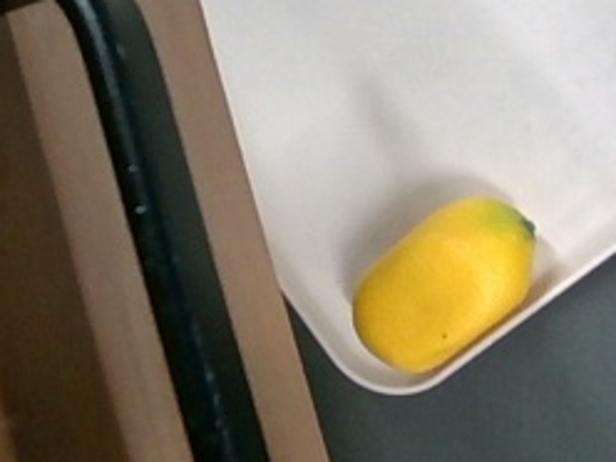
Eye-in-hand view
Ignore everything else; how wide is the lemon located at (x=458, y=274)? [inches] 2 inches
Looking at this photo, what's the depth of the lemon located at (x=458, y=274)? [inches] 14 inches
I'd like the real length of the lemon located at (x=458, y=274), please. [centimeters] 8 centimeters
